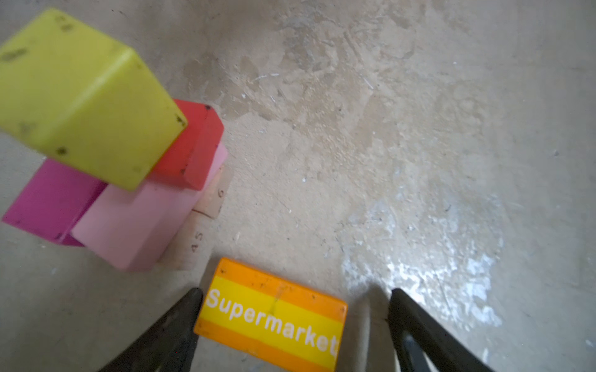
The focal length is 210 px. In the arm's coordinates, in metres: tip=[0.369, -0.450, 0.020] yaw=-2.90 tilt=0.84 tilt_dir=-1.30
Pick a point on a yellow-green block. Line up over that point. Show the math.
Yellow-green block: at (80, 96)
Going straight down, the gripper lands at: (294, 304)
Error right in the picture ~ -0.044 m
Error up in the picture ~ 0.047 m
Picture right, in the arm's axes = (cos(yaw), sin(yaw)) = (cos(-2.90), sin(-2.90)) = (-0.971, -0.239)
Picture up, in the arm's axes = (-sin(yaw), cos(yaw)) = (0.239, -0.971)
Move = error right * picture right + error up * picture up = -0.044 * (-0.971, -0.239) + 0.047 * (0.239, -0.971) = (0.054, -0.035) m
Target = tip + move = (0.369, -0.450) + (0.054, -0.035) = (0.423, -0.485) m
Length of the move = sqrt(0.054**2 + (-0.035)**2) = 0.064 m
Lined up before moving (within 0.02 m)? 0.064 >= 0.02, so no
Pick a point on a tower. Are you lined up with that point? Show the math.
Tower: at (129, 180)
Going straight down, the gripper lands at: (294, 304)
Error right in the picture ~ -0.049 m
Error up in the picture ~ 0.038 m
Picture right, in the arm's axes = (cos(yaw), sin(yaw)) = (cos(-2.90), sin(-2.90)) = (-0.971, -0.239)
Picture up, in the arm's axes = (-sin(yaw), cos(yaw)) = (0.239, -0.971)
Move = error right * picture right + error up * picture up = -0.049 * (-0.971, -0.239) + 0.038 * (0.239, -0.971) = (0.057, -0.025) m
Target = tip + move = (0.369, -0.450) + (0.057, -0.025) = (0.426, -0.475) m
Length of the move = sqrt(0.057**2 + (-0.025)**2) = 0.062 m
Lined up (within 0.02 m)? 0.062 >= 0.02, so no
